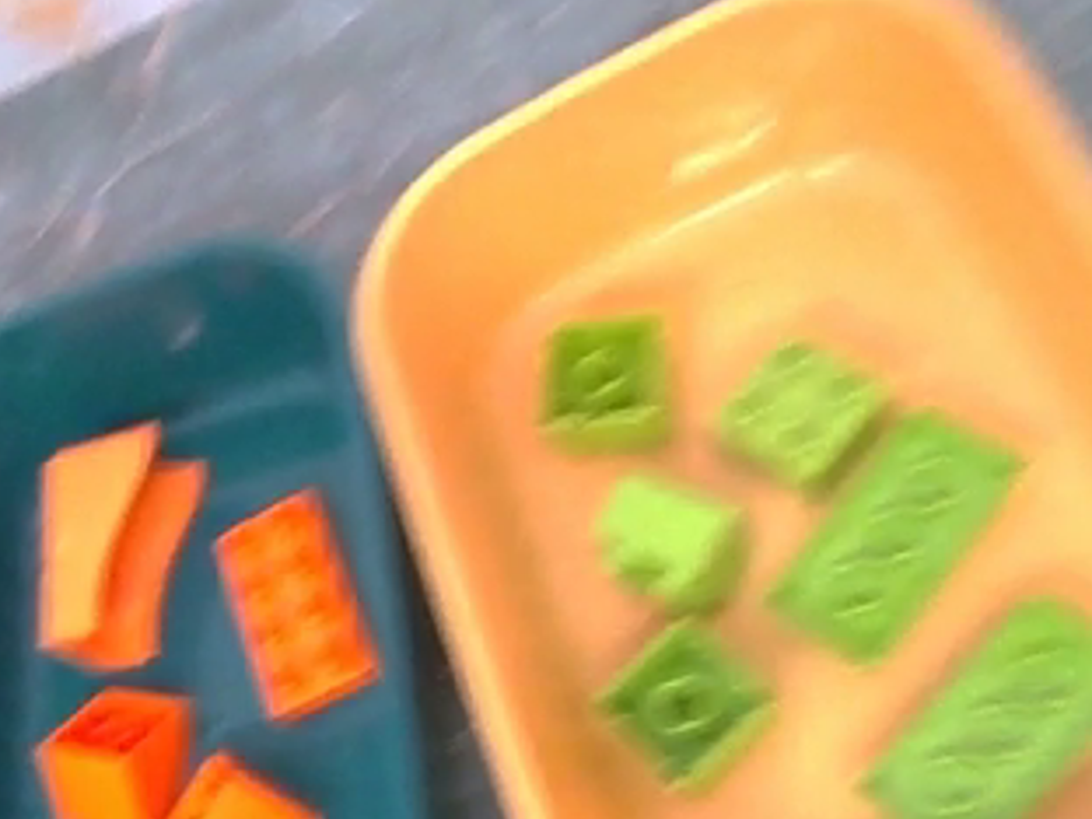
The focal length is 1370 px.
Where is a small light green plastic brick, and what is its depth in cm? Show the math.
Location: (1009, 726)
Opposite edges: (949, 681), (1060, 782)
Size in the image = sqrt((1060 - 949)**2 + (782 - 681)**2) = 150 px
Physical size ~ 3.2 cm
Distance from the camera = focal length * physical size / size in the image = 1370 * 3.2 / 150 = 29.2 cm
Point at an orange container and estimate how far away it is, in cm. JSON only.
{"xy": [831, 159], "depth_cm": 37.7}
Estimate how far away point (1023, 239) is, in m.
0.342
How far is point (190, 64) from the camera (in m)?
0.511
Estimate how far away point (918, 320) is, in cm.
35.9
